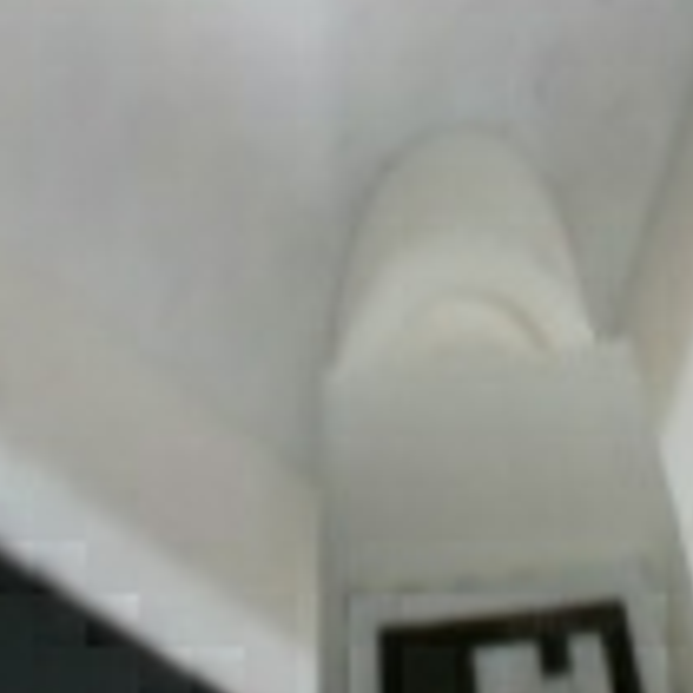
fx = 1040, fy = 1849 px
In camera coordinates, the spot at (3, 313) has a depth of 134 millimetres.
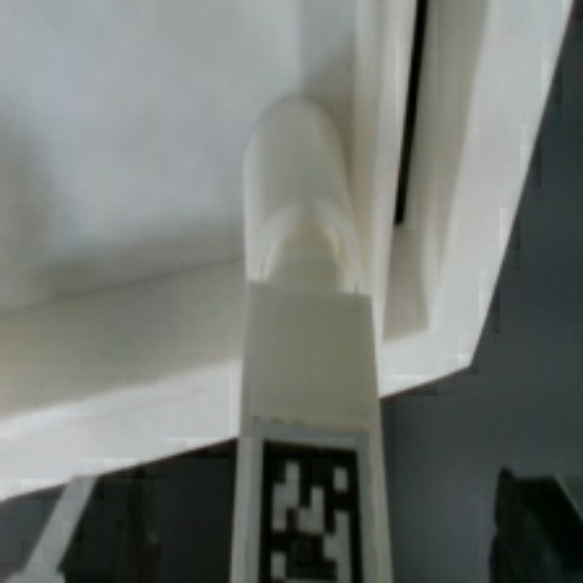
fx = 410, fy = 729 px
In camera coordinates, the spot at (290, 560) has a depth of 80 millimetres.
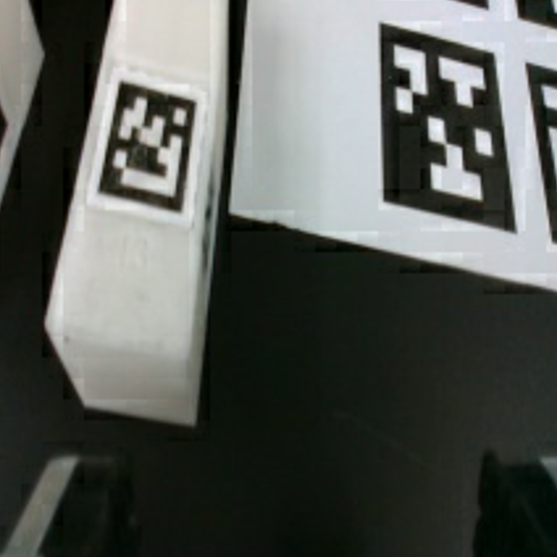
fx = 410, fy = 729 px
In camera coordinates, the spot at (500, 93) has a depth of 165 millimetres.
